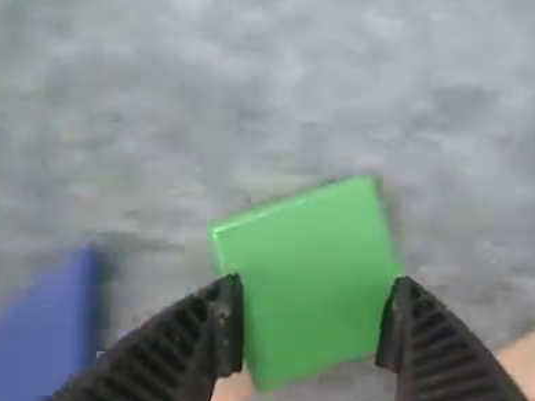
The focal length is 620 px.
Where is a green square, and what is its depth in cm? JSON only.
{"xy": [315, 259], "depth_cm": 12.6}
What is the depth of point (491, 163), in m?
0.131
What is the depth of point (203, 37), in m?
0.122
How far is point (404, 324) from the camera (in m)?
0.109
